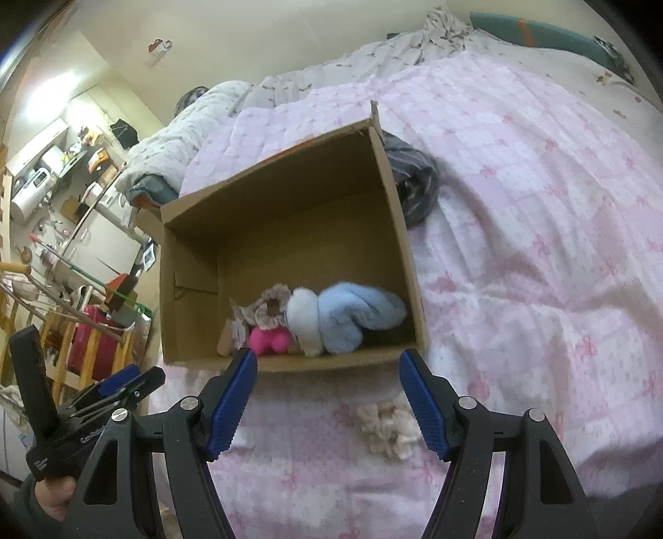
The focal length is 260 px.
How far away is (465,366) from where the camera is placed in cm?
18.3

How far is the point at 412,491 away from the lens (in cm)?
15.5

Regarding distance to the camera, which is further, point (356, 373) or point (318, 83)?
point (318, 83)

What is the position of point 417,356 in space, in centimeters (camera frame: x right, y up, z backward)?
(3.9, -3.1, -10.5)

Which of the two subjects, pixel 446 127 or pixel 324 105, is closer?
pixel 446 127

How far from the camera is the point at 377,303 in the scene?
7.98 inches

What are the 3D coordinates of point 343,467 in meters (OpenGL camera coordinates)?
(0.013, -0.164, -0.191)

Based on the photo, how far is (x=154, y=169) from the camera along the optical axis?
48.9cm

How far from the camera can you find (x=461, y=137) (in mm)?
318

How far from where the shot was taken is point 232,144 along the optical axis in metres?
0.64

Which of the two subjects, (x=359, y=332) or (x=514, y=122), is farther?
(x=514, y=122)

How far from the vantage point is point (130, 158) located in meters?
0.61

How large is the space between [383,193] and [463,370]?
0.20 m

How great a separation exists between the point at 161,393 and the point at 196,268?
0.23 meters

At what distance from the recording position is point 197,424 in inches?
2.66

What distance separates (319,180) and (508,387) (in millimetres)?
263

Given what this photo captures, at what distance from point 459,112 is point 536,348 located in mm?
442
